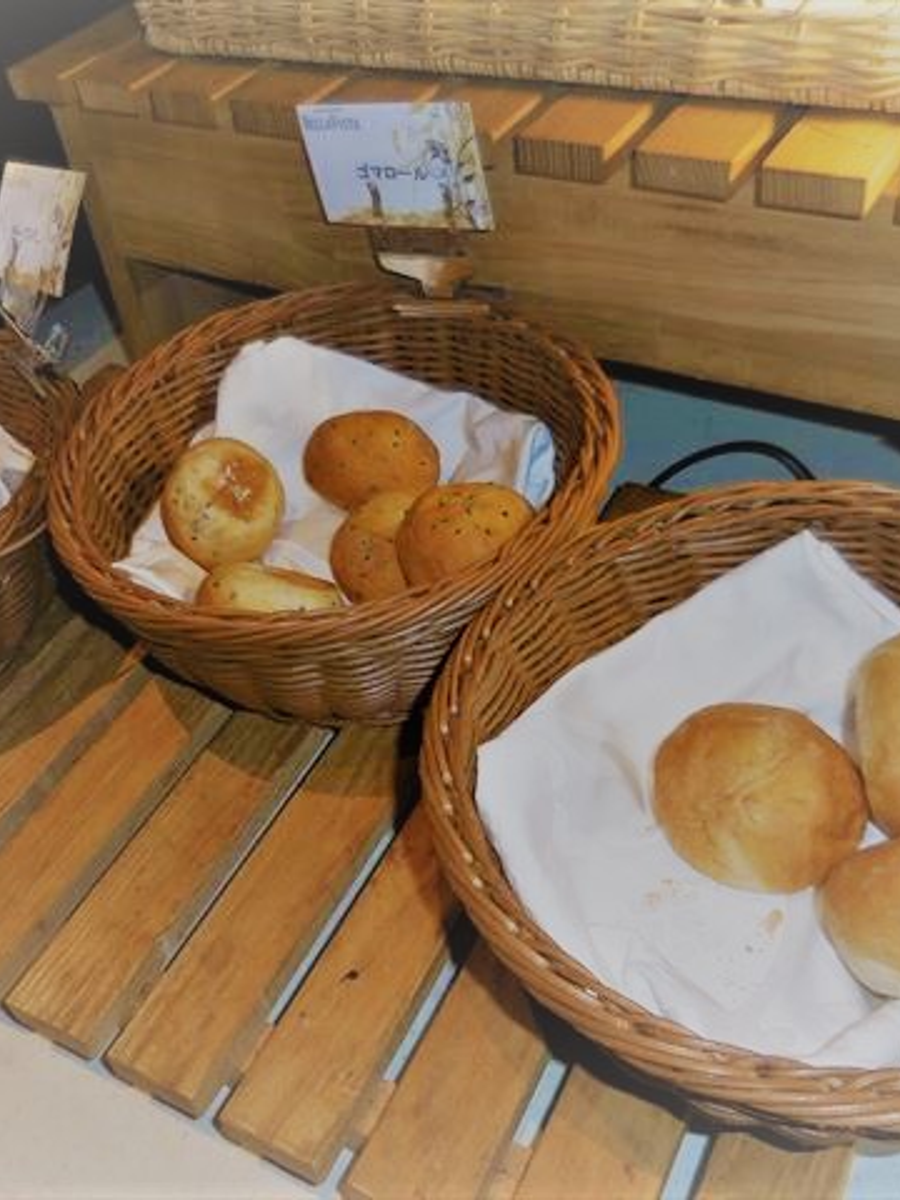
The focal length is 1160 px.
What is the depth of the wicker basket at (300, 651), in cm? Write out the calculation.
Opposite edges: (46, 496), (608, 496)
True span: about 27.5 cm
Apparent span = 608 - 46 = 562 px
Distance = focal length * true span / apparent span = 1160 * 27.5 / 562 = 56.8 cm
